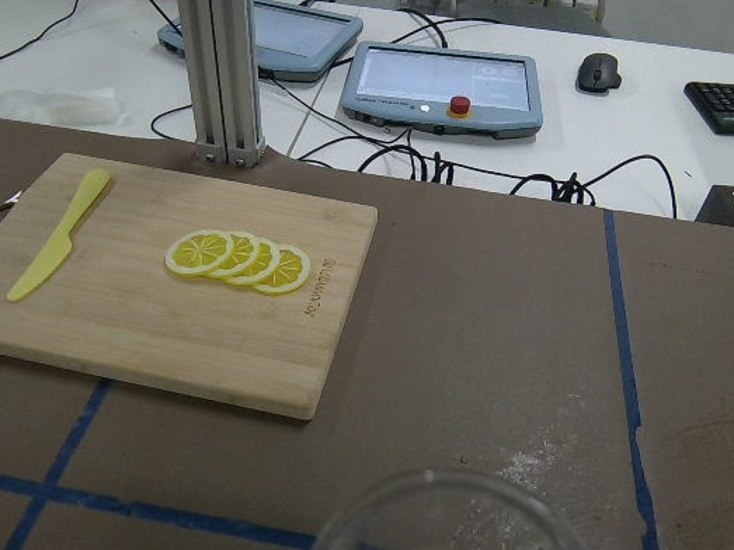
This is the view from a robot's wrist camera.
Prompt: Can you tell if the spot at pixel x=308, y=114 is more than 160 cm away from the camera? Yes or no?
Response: No.

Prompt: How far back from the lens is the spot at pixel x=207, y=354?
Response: 49.4 cm, roughly.

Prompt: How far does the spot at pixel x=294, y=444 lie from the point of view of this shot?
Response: About 46.2 cm.

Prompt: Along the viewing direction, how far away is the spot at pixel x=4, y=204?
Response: The depth is 62.2 cm.

